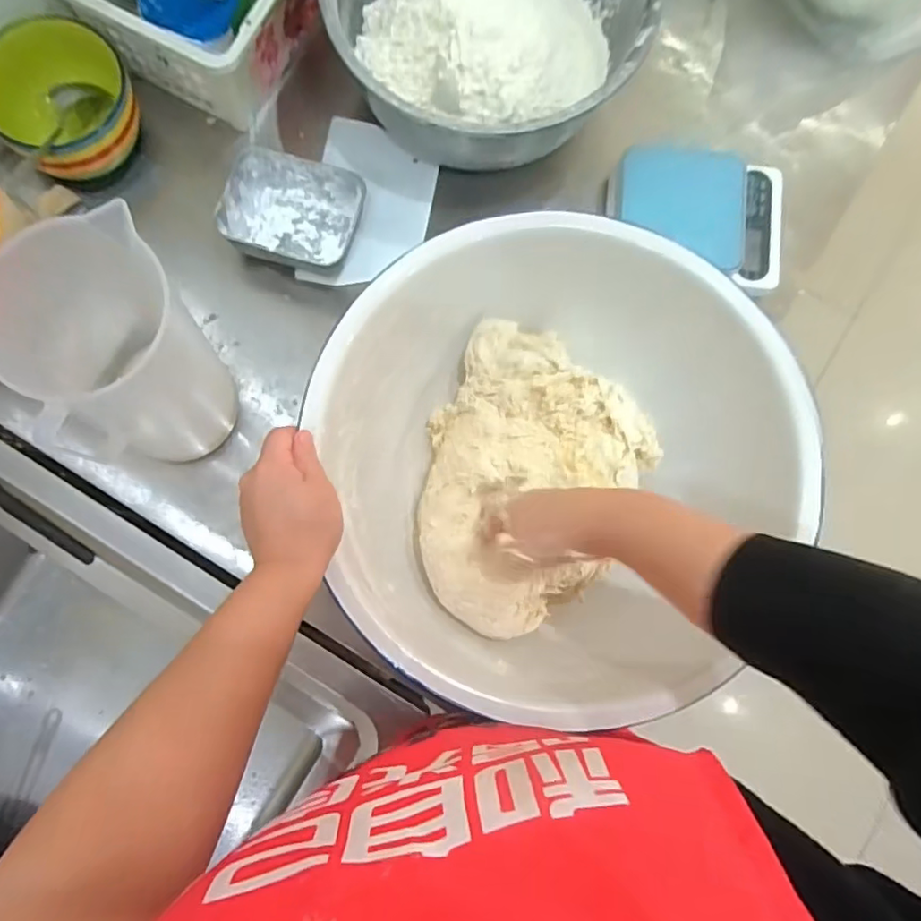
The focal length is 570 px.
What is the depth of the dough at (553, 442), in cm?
51.4
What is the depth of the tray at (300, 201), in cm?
58.6
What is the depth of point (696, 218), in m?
0.58
